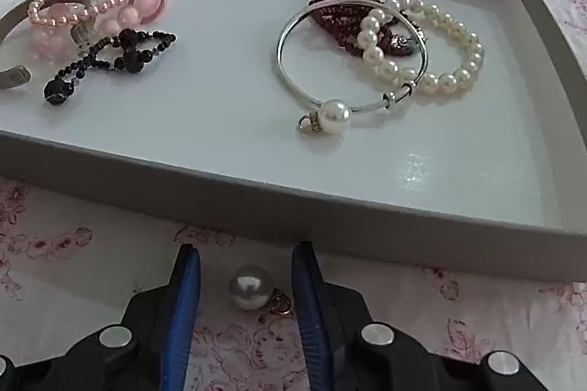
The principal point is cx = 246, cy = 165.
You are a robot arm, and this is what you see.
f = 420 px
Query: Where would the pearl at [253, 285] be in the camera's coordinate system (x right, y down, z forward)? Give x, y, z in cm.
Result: (0.2, 3.8, 11.6)
